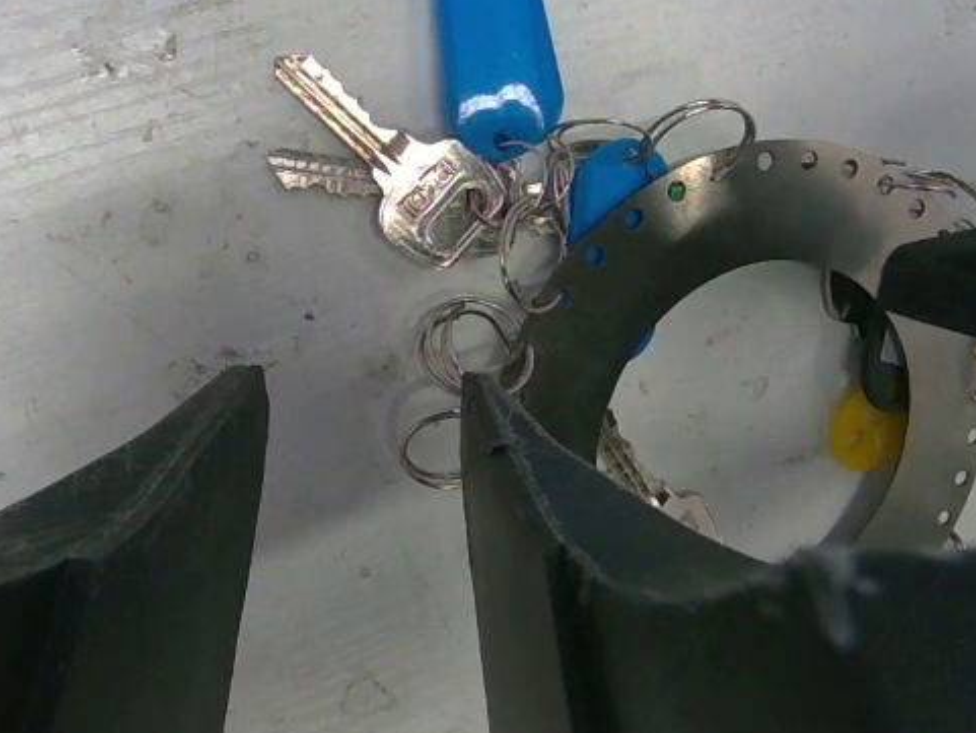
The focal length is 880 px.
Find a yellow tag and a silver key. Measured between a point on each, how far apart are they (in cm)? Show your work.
Yellow tag: at (865, 427), depth ≈ 22.1 cm
Silver key: at (429, 175), depth ≈ 18.3 cm
Offset in the image plane ≈ 12.7 cm
Depth offset = 22.1 − 18.3 = 3.8 cm
Straight-line distance = √(offset in the image plane² + depth offset²) = √(12.7² + 3.8²) = 13.3 cm
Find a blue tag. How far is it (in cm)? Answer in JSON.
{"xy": [494, 31], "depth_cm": 17.6}
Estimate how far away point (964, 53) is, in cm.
22.2
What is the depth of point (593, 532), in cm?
8.0
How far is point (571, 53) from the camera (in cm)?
19.0
